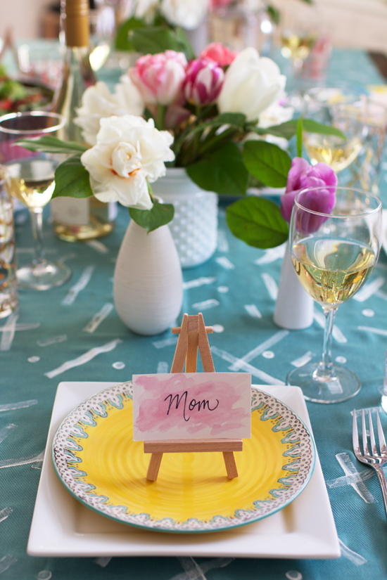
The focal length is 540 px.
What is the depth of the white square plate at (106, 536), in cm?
43.4
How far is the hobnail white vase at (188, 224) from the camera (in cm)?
86.2
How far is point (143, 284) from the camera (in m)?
0.717
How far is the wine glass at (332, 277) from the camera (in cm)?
59.6
